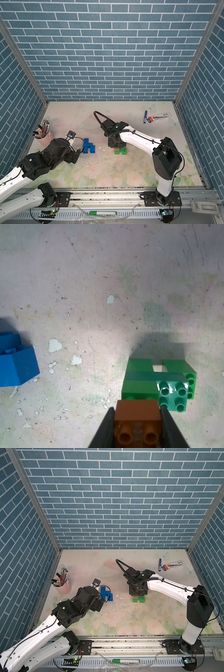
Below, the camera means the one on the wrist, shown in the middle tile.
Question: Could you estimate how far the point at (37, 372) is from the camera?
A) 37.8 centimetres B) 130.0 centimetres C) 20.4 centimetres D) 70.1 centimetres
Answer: C) 20.4 centimetres

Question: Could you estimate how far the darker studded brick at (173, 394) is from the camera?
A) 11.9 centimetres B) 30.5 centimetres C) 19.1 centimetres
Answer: A) 11.9 centimetres

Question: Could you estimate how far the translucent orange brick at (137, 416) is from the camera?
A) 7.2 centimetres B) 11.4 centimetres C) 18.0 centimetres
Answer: A) 7.2 centimetres

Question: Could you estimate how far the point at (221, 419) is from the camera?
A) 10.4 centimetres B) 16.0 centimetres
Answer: B) 16.0 centimetres

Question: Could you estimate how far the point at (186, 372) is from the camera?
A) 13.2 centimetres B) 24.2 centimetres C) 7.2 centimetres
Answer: A) 13.2 centimetres

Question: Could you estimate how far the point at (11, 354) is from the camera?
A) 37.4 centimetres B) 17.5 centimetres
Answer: B) 17.5 centimetres

